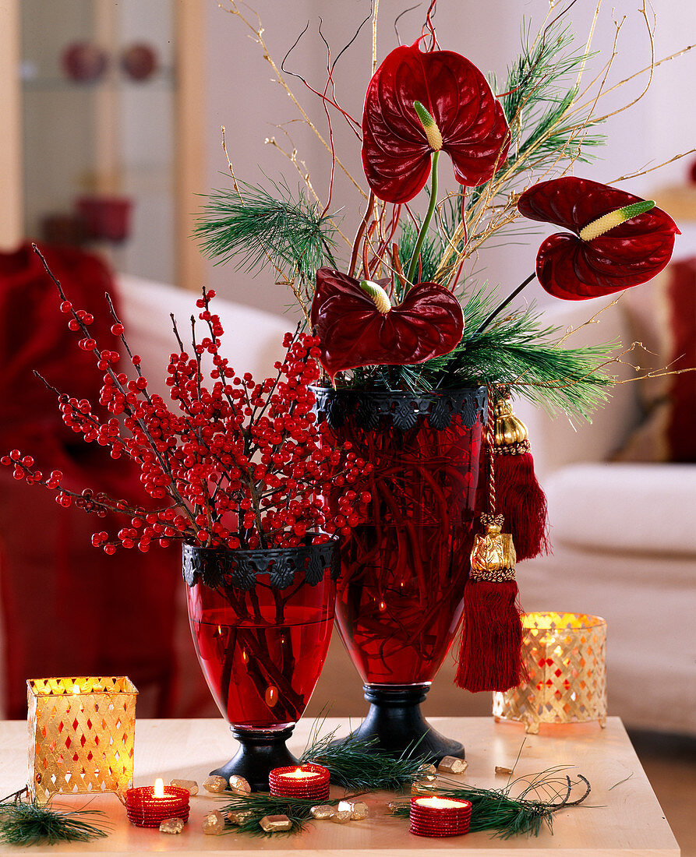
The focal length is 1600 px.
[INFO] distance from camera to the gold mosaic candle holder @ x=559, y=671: 5 ft
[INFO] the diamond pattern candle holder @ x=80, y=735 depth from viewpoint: 4 ft
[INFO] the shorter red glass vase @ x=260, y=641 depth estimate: 4 ft
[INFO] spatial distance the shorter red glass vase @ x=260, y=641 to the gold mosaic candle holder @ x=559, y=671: 1 ft
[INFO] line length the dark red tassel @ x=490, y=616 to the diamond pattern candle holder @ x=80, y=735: 1 ft
